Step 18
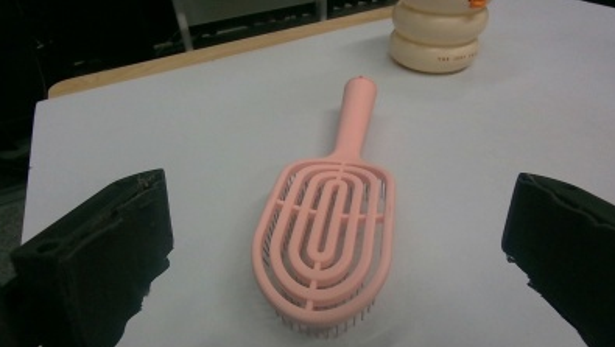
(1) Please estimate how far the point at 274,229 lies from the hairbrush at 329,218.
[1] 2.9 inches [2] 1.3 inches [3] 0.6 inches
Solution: 2
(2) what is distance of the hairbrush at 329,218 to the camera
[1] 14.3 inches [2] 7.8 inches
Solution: 2
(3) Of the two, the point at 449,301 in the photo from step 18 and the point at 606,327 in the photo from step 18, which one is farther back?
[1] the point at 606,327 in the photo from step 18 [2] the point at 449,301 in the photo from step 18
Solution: 2
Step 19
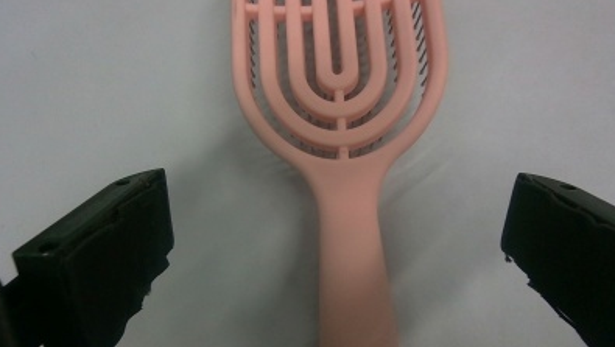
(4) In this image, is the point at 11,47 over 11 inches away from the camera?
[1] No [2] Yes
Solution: 1
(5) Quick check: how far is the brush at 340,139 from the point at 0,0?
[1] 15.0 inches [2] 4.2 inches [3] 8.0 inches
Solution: 3
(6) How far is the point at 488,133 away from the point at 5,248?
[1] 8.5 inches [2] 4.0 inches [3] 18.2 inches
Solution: 1
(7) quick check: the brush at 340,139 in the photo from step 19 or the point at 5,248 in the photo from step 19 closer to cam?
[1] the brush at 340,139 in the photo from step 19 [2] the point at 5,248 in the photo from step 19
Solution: 1
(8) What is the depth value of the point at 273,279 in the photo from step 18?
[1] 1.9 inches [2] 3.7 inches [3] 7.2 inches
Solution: 3
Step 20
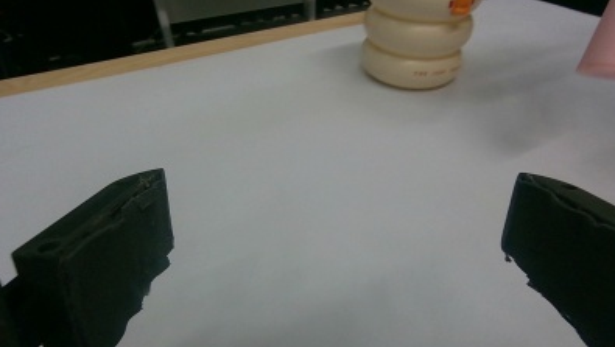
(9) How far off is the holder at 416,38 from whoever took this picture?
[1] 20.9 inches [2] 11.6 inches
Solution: 2
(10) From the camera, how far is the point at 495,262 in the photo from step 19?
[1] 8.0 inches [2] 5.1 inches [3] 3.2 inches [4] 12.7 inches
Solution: 2
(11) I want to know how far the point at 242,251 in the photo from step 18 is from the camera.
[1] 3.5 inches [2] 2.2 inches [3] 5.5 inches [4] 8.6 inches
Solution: 4
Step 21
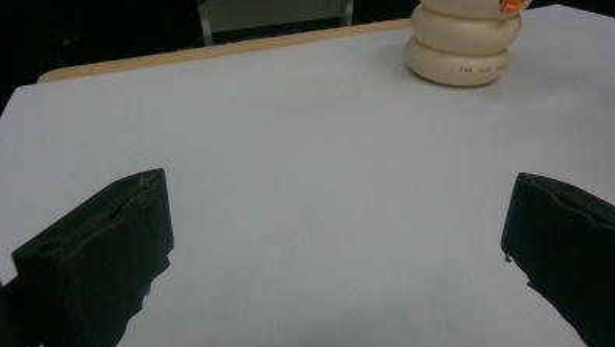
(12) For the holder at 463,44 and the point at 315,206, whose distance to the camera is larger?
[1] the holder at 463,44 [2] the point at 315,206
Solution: 1
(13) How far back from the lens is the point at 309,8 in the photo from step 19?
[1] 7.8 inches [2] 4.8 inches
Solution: 2
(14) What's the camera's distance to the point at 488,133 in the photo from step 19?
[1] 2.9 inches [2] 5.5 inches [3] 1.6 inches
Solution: 2
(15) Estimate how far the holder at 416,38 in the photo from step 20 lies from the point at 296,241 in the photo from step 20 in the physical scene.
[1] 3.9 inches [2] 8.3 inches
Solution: 2
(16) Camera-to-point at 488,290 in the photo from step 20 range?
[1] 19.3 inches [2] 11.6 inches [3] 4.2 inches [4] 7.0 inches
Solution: 4
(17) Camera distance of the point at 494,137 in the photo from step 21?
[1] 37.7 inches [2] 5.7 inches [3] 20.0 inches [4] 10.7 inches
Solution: 4
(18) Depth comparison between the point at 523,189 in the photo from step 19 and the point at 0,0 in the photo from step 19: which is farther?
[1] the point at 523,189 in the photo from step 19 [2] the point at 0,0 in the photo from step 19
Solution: 2
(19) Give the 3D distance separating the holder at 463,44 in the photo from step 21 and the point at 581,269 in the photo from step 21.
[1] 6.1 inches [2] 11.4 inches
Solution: 2
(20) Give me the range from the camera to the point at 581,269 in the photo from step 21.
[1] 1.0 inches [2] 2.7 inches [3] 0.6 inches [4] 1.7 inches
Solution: 2
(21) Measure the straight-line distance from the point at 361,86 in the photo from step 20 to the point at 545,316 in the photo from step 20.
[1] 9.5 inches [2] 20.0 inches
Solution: 1
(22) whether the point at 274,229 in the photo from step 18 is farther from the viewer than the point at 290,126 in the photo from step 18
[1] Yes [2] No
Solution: 2
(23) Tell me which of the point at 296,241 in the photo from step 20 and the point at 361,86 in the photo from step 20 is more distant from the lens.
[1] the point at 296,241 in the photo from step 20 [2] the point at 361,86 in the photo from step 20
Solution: 2
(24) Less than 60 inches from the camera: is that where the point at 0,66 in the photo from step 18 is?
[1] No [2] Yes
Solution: 2
